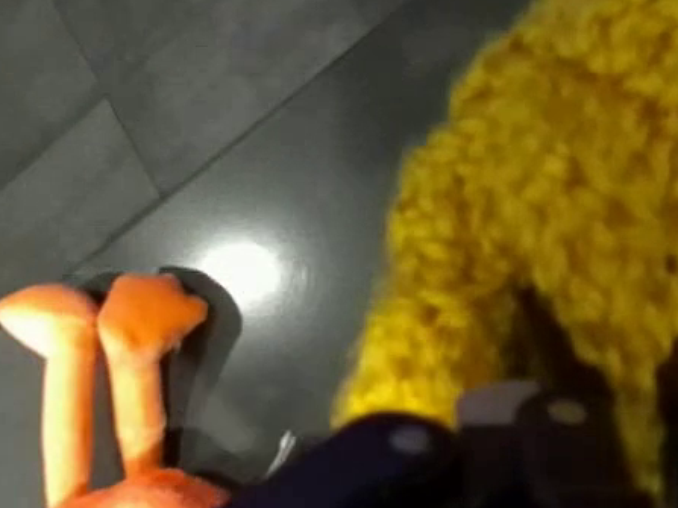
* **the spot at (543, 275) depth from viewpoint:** 14.8cm
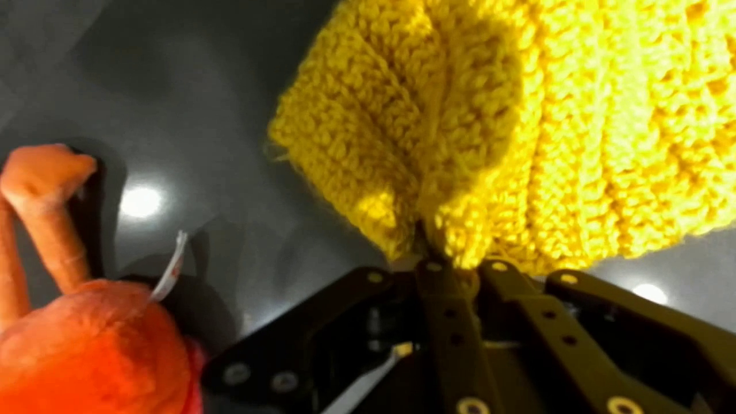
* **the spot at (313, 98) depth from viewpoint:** 15.9cm
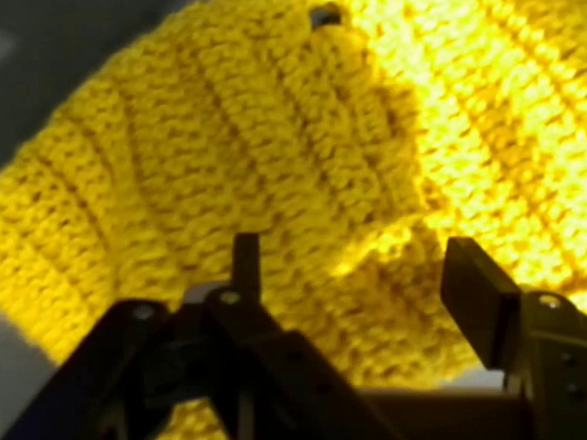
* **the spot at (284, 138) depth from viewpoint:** 17.8cm
